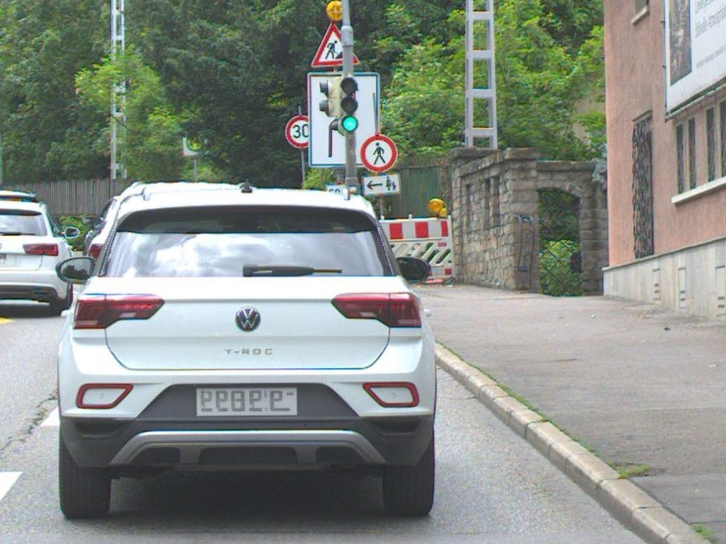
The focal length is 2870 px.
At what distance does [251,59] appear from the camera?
5412cm

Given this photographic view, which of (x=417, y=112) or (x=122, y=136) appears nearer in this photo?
(x=417, y=112)

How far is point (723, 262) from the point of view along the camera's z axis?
30.5m

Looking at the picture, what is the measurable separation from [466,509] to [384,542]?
110 centimetres

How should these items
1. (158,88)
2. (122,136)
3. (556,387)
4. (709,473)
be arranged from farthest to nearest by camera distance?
(122,136)
(158,88)
(556,387)
(709,473)

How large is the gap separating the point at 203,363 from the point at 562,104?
124ft

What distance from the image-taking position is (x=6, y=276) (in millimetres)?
35068

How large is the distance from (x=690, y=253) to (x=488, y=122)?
17.5m

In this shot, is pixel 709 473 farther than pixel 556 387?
No

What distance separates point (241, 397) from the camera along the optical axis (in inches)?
489

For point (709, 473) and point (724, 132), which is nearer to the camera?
point (709, 473)

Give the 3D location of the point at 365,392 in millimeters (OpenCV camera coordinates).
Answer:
(11, 518, 12366)

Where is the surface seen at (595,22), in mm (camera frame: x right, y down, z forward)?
(4629, -4918, 56920)

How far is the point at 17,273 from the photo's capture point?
3508cm

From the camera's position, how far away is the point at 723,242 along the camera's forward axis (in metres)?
30.3

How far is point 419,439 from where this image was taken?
1252 cm

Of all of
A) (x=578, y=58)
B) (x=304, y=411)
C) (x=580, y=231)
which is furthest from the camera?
(x=578, y=58)

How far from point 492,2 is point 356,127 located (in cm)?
539

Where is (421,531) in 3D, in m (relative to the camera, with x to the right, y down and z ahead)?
(0.27, 1.17, 13.04)

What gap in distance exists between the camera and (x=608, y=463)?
15.3m

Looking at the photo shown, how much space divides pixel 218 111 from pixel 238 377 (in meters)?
55.8

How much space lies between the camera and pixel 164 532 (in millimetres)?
13053

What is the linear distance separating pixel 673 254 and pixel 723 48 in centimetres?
547
